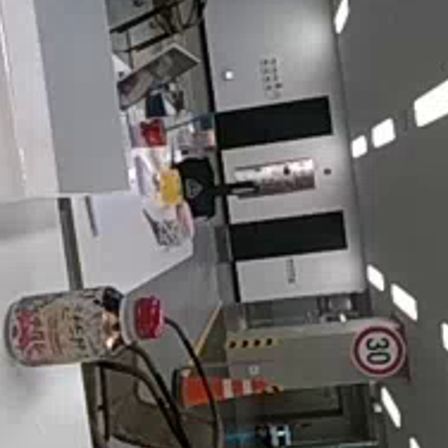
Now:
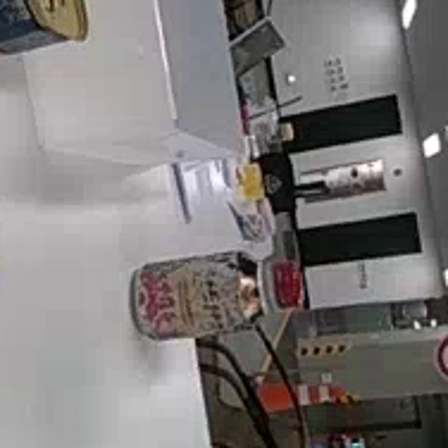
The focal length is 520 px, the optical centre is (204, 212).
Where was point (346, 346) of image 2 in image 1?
[273, 339]
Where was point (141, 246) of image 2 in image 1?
[24, 278]
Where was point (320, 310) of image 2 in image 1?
[250, 304]
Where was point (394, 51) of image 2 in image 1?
[327, 54]
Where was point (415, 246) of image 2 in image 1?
[342, 242]
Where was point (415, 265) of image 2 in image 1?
[341, 260]
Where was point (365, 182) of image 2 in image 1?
[296, 179]
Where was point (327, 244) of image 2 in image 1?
[257, 239]
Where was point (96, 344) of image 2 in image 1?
out of view
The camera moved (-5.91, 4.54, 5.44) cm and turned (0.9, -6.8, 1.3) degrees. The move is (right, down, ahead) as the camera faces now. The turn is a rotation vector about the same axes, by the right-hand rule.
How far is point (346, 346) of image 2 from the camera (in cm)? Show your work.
Same point in image 1: (273, 339)
Lens distortion: small
With the camera's turn undone = (273, 339) rotated by (-0.9, 6.8, -1.3) degrees = (341, 348)
Disparity in x = 341 - 346 = -5 px, too small to triangulate
Estimated depth ≈ 503.7 cm
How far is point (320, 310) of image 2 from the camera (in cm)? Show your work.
Same point in image 1: (250, 304)
Lens distortion: small
With the camera's turn undone = (250, 304) rotated by (-0.9, 6.8, -1.3) degrees = (316, 312)
Disparity in x = 316 - 320 = -4 px, too small to triangulate
Estimated depth ≈ 821.9 cm
